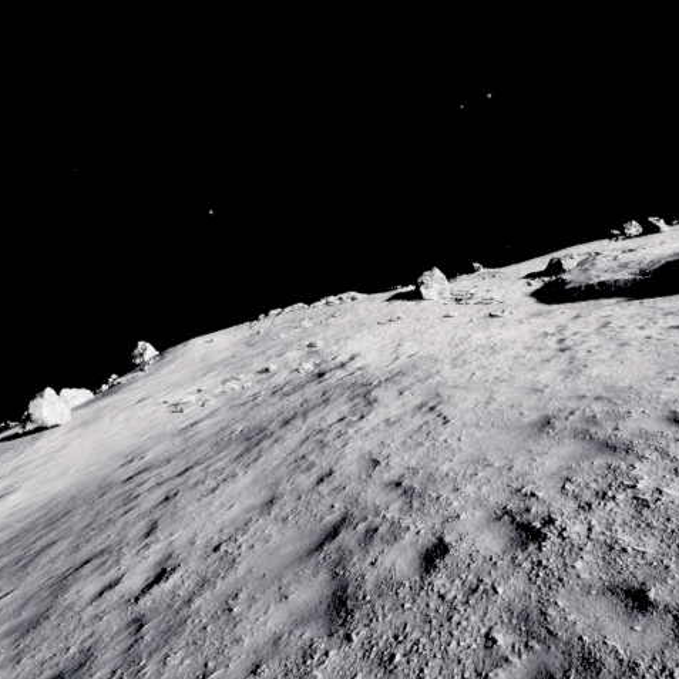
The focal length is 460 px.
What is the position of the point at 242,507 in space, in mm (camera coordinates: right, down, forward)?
(-1916, 3320, 8926)

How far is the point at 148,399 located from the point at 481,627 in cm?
2958

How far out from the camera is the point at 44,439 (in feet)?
86.9

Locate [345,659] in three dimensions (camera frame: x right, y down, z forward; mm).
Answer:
(45, 2831, 4017)

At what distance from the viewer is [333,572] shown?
549 cm

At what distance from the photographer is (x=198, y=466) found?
13.3 m

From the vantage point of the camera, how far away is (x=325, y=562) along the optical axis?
5786 mm

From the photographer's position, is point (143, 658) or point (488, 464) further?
point (488, 464)

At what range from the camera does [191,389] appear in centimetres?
3004

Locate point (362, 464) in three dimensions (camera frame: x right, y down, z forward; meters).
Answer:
(0.43, 2.44, 8.84)

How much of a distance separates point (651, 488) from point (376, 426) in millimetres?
6712

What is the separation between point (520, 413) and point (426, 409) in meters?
2.76

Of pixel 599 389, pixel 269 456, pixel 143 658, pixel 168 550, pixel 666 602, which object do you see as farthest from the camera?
pixel 269 456

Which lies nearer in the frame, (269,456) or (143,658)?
(143,658)

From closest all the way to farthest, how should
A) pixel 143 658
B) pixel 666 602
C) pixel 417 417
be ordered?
pixel 666 602
pixel 143 658
pixel 417 417

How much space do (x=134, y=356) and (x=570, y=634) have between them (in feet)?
208

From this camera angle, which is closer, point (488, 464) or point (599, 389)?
point (488, 464)

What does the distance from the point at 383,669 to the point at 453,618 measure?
2.44 feet

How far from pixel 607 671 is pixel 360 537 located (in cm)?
349

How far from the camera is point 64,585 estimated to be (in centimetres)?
831

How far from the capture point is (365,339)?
33039mm

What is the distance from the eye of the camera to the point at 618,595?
3579 millimetres

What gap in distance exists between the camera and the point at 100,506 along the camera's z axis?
12.8 m
